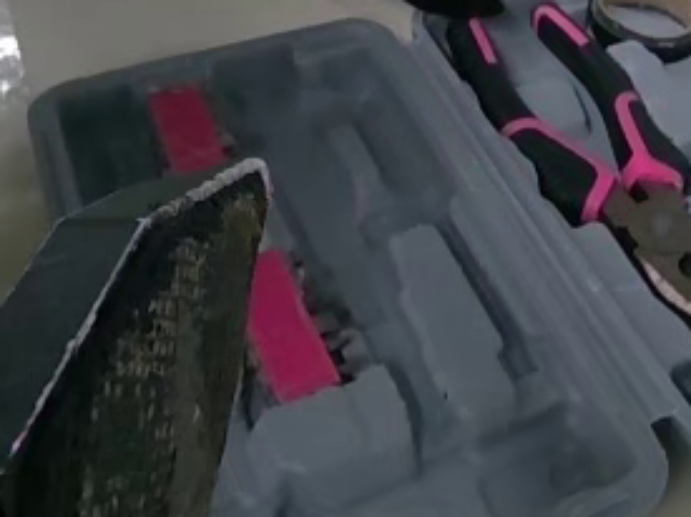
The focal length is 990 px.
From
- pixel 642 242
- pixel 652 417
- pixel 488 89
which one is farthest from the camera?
pixel 488 89

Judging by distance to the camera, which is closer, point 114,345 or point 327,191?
point 114,345

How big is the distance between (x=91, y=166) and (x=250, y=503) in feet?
0.41

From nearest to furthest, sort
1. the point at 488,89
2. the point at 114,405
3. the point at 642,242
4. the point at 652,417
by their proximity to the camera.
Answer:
the point at 114,405 → the point at 652,417 → the point at 642,242 → the point at 488,89

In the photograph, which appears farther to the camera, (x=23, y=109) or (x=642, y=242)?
(x=23, y=109)

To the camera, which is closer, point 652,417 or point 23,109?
point 652,417

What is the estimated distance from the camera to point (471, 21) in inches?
13.36

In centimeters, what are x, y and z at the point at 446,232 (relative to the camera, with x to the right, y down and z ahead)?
(2.9, -0.8, 29.1)

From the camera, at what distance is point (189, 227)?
0.280ft

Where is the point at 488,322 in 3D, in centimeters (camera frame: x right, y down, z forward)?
(3.8, 1.7, 26.8)

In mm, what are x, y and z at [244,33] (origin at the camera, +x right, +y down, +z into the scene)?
(-37, -84, 369)

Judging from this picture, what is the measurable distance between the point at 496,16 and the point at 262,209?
0.26 m

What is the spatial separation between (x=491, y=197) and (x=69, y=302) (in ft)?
0.76

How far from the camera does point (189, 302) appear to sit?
0.275 feet

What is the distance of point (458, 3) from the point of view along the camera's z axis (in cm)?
33.6

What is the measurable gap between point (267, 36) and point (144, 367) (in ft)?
0.89

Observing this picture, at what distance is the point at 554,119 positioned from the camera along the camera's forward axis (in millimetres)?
315

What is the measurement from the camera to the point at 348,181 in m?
0.31

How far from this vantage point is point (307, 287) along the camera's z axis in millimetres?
282

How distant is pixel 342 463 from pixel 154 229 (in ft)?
0.58

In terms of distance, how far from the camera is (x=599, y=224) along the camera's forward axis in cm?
28.2

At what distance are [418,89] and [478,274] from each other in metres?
0.08

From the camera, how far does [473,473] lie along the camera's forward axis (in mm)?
247
